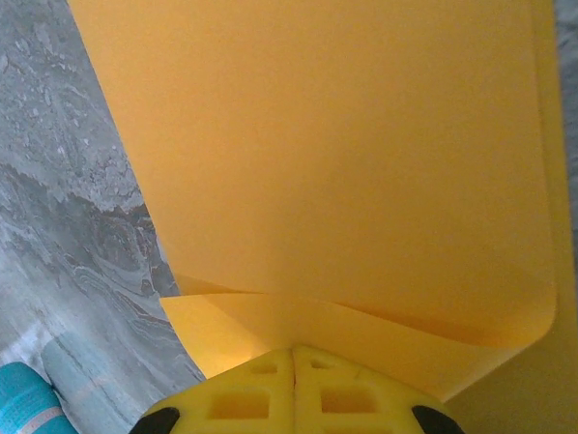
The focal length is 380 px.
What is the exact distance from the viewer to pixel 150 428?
0.058 metres

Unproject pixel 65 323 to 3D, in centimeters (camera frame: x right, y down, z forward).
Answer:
(-13.6, 6.4, 22.7)

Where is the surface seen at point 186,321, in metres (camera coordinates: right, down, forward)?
(-0.033, 0.034, 0.121)

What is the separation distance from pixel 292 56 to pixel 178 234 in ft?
0.204

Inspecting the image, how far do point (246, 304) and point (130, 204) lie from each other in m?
0.053

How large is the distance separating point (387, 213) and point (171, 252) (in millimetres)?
72

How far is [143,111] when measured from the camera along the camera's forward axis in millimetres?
98

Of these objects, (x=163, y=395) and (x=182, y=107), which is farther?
(x=163, y=395)

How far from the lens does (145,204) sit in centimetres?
11.4

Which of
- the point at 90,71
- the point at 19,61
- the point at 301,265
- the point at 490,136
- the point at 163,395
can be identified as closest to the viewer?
the point at 490,136

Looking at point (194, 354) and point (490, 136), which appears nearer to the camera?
point (490, 136)

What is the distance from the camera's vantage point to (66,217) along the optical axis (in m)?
0.161

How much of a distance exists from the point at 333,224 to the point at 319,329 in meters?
0.027

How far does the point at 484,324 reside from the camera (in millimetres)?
60

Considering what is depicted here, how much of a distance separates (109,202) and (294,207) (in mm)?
80

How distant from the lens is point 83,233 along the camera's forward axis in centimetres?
15.4

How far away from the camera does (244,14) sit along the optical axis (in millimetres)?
68

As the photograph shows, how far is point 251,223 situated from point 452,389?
5.2cm

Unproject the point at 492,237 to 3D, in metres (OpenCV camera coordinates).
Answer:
(0.029, 0.003, 0.054)

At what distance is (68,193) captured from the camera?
149 mm

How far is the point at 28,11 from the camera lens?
11.7 cm

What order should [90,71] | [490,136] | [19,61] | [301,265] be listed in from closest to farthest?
[490,136], [301,265], [90,71], [19,61]
